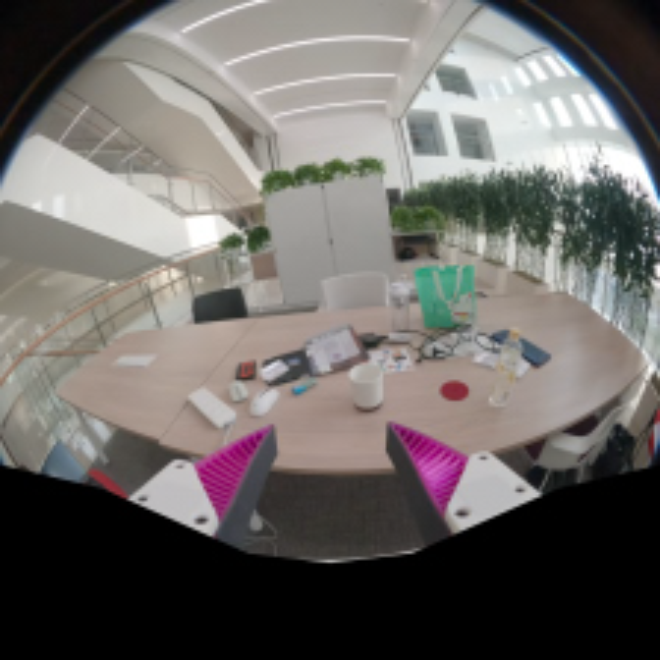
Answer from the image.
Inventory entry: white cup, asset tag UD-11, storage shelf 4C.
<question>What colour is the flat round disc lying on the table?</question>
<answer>Dark red</answer>
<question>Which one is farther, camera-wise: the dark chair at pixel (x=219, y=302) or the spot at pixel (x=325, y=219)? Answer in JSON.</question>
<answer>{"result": "spot at pixel (x=325, y=219)"}</answer>
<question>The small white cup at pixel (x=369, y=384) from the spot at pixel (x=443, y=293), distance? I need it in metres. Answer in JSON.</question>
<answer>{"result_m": 0.57}</answer>
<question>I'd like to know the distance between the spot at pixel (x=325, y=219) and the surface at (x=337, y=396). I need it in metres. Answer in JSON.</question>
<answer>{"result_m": 2.87}</answer>
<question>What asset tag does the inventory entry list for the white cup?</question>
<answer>UD-11</answer>
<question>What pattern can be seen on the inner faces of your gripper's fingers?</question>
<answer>Parallel ridges</answer>
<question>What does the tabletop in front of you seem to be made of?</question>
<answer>Wood or wood laminate</answer>
